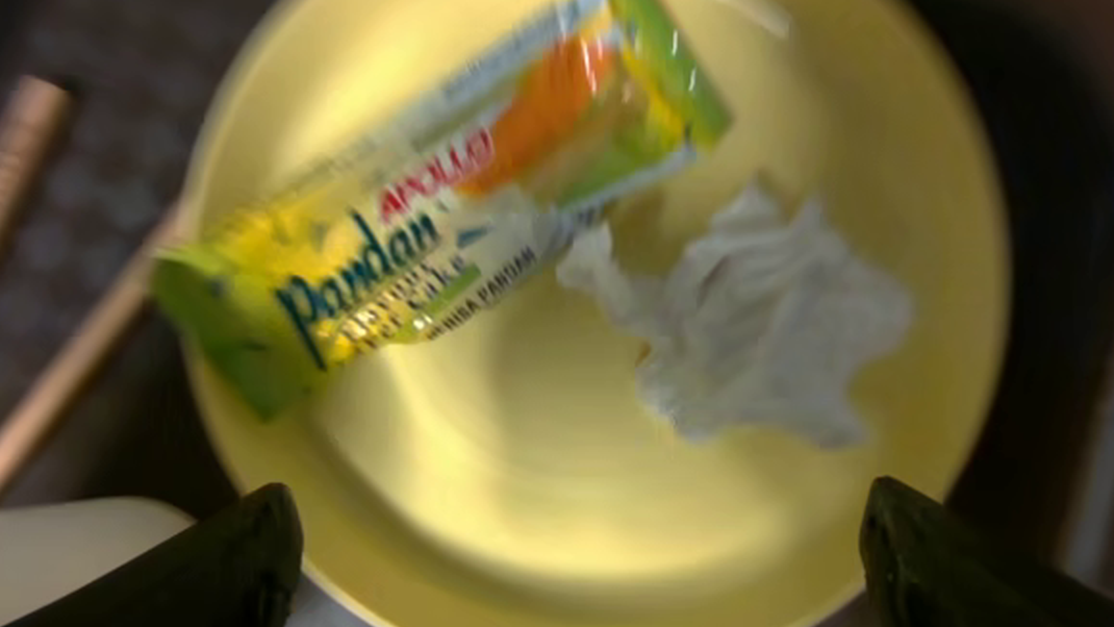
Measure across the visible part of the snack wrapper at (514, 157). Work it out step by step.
True size ≈ 13.3 cm
Edges: (209, 354), (686, 47)
Apparent size = √((686 - 209)² + (354 - 47)²) = 567 px
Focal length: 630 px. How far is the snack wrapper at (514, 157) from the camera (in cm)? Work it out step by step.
Distance = focal length × true size / apparent size = 630 × 13.3 / 567 = 14.8 cm
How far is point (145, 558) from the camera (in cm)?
6.9
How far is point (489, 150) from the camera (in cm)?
14.8
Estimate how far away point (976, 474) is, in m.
0.15
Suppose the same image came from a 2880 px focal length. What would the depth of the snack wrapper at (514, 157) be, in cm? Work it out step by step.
Distance = focal length × true size / apparent size = 2880 × 13.3 / 567 = 67.6 cm
